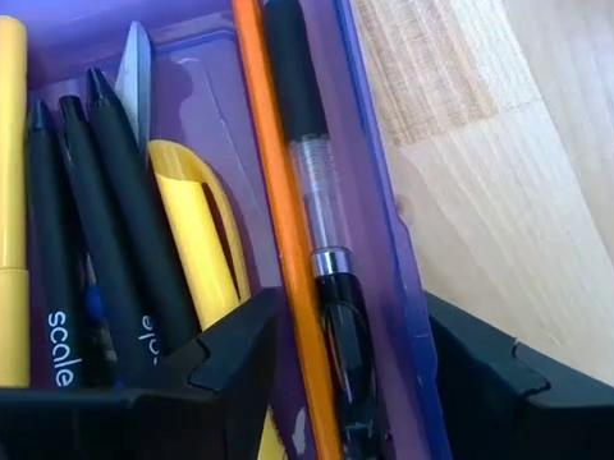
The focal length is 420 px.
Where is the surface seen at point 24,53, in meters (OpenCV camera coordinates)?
(-0.091, -0.057, 0.129)

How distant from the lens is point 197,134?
12.8cm

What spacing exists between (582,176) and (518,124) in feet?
0.073

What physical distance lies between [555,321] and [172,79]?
134 millimetres

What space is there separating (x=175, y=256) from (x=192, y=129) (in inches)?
1.66

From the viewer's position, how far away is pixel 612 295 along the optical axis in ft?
0.374

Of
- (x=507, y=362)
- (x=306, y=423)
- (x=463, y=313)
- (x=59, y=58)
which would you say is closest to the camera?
(x=507, y=362)

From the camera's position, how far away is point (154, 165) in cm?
11.9

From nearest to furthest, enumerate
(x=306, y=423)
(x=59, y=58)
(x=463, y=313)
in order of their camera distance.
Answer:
(x=463, y=313) → (x=306, y=423) → (x=59, y=58)

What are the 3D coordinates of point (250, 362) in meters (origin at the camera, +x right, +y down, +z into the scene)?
(-0.010, 0.023, 0.072)

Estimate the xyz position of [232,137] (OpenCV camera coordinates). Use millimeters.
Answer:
(-23, -29, 128)

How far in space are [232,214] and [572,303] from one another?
0.097m

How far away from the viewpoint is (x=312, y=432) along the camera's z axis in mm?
109

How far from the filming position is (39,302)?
11.9cm

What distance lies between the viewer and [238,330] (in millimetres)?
78

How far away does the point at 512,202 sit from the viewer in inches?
4.65

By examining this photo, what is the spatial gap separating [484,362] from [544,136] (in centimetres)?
8.0

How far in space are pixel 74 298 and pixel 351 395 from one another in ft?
0.260

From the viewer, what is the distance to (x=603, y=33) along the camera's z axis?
12.0 cm

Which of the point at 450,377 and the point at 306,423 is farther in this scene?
the point at 306,423

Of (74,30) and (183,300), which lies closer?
(183,300)

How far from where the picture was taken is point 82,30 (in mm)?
129

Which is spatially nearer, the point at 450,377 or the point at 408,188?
the point at 450,377
